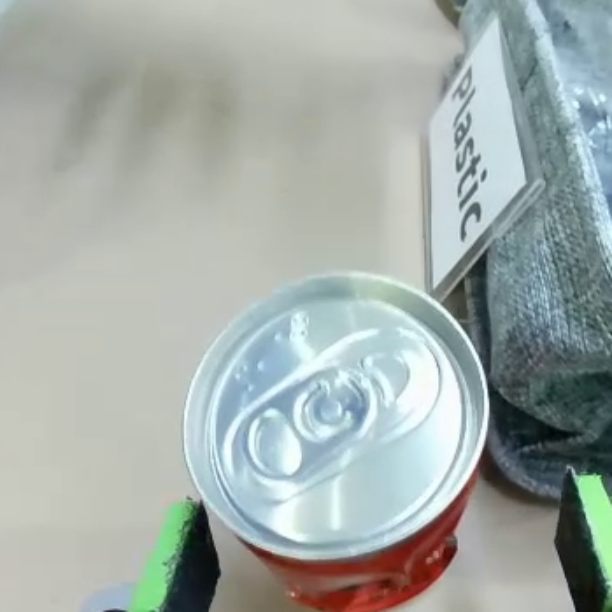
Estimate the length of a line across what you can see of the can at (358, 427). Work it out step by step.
Physical span ≈ 5.0 cm
Edges: (240, 539), (462, 330)
Span in pixels = √((462 - 240)² + (539 - 330)²) = 305 px
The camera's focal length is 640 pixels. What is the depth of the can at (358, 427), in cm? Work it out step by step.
Depth = focal length · physical span / span in pixels = 640 · 5.0 / 305 = 10.5 cm
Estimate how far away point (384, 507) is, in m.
0.09
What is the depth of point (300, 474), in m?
0.10
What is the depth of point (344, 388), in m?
0.10
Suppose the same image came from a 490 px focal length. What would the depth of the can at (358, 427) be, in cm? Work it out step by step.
Depth = focal length · physical span / span in pixels = 490 · 5.0 / 305 = 8.0 cm
